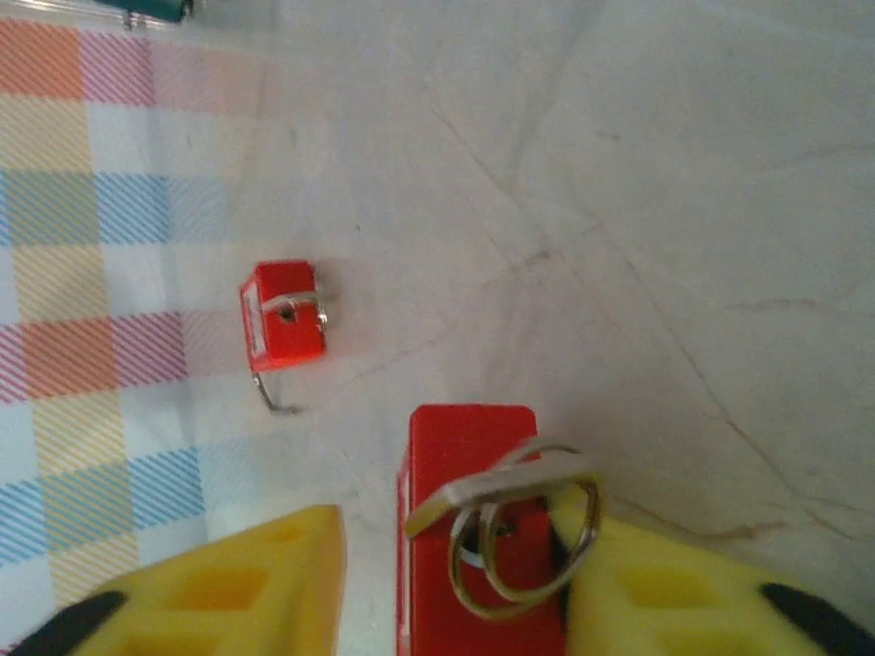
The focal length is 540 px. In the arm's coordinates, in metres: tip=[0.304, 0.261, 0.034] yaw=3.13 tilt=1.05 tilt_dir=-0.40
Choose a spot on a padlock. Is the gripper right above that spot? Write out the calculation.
Padlock: pixel (451, 438)
Going straight down, the gripper lands at: (549, 497)
Offset right in the image ≈ 0.004 m
Offset up in the image ≈ 0.018 m
Image right, in the arm's axes = (cos(yaw), sin(yaw)) = (cos(3.13), sin(3.13)) = (-1.000, 0.012)
Image up, in the arm's axes = (-sin(yaw), cos(yaw)) = (-0.012, -1.000)
Move = offset right × image right + offset up × image up = 0.004 × (-1.000, 0.012) + 0.018 × (-0.012, -1.000) = (-0.004, -0.018) m
Goal = tip + move = (0.304, 0.261) + (-0.004, -0.018) = (0.300, 0.243) m
Length of the move = √((-0.004)² + (-0.018)²) = 0.018 m
Lined up (within 0.02 m)? 0.018 < 0.02, so yes
